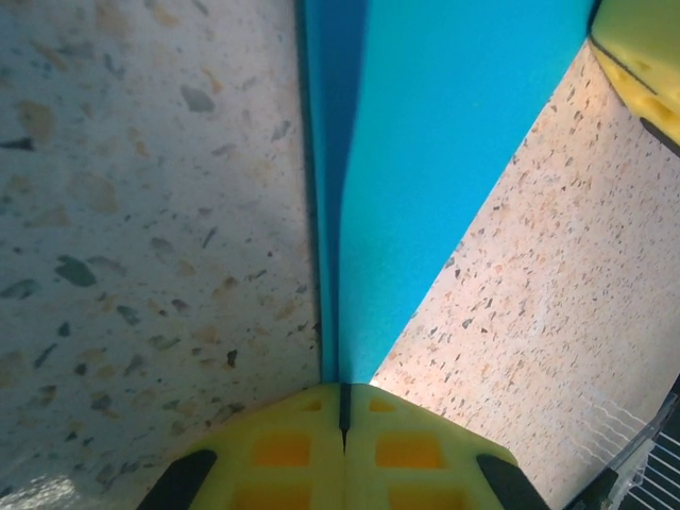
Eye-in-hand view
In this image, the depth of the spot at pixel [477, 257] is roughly 0.11m.
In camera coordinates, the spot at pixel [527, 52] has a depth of 0.09m.
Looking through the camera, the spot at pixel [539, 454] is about 0.23m away.
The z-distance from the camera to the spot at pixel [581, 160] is 0.12m.
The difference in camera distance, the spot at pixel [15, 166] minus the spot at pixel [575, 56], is -0.06m.
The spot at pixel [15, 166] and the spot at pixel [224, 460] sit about 0.05m from each other.
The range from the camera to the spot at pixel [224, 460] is 0.06m.
